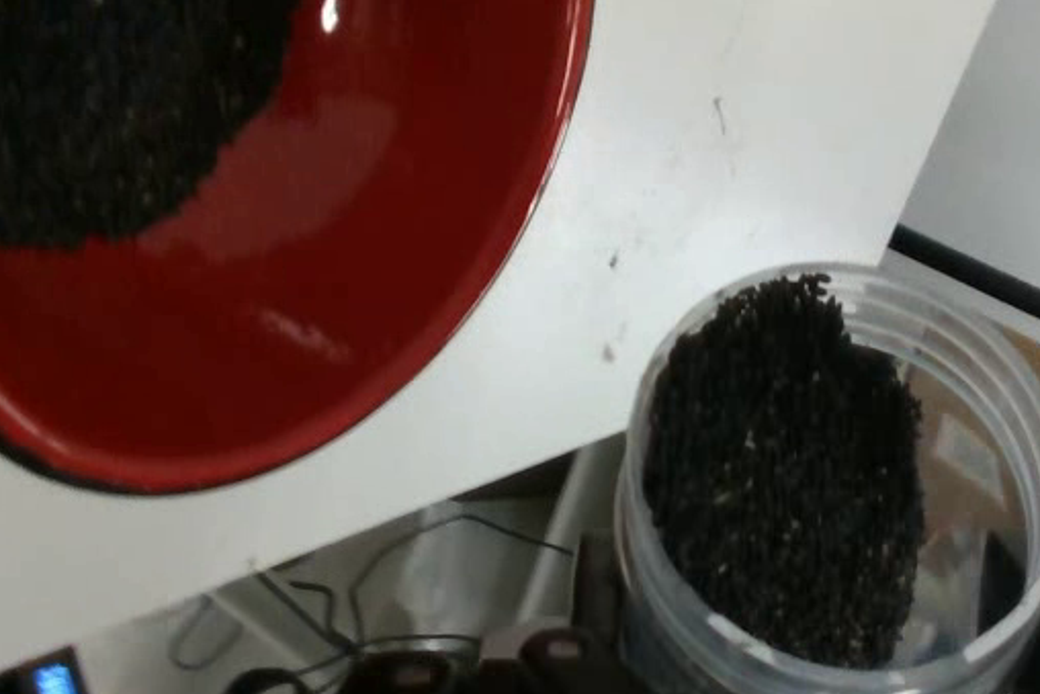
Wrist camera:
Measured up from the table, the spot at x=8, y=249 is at 1.9 cm.
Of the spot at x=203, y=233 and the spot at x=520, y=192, the spot at x=520, y=192 is higher.
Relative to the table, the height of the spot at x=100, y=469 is 6.2 cm.
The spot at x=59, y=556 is 0.0 cm above the table.
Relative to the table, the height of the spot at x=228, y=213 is 1.7 cm.
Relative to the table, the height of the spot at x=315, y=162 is 2.3 cm.
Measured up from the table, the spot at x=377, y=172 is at 3.3 cm.
